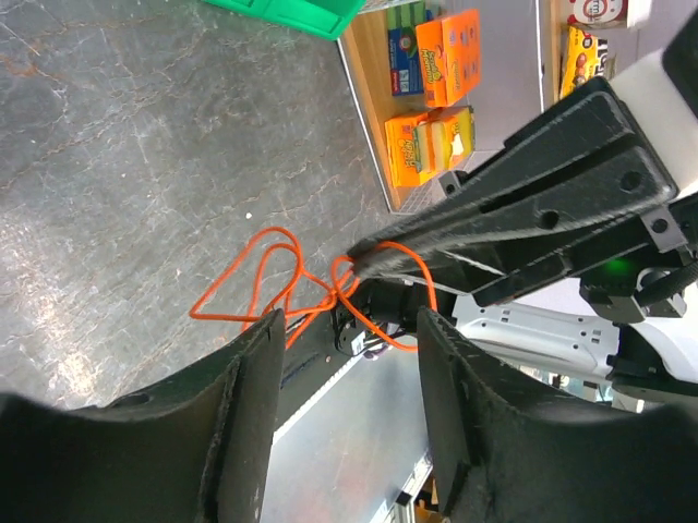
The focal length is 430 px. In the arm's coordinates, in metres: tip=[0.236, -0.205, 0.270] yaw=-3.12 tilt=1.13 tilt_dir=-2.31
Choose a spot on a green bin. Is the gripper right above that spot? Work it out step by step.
Green bin: pixel (323, 19)
Going straight down, the gripper lands at: (40, 260)
Gap right in the image ≈ 0.265 m
Gap up in the image ≈ 0.229 m
Image right, in the arm's axes = (cos(yaw), sin(yaw)) = (cos(-3.12), sin(-3.12)) = (-1.000, -0.022)
Image up, in the arm's axes = (-sin(yaw), cos(yaw)) = (0.022, -1.000)
Move = gap right × image right + gap up × image up = 0.265 × (-1.000, -0.022) + 0.229 × (0.022, -1.000) = (-0.260, -0.235) m
Goal = tip + move = (0.236, -0.205) + (-0.260, -0.235) = (-0.024, -0.440) m
Length of the move = √((-0.260)² + (-0.235)²) = 0.350 m
Lined up (within 0.02 m)? 0.350 ≥ 0.02, so no
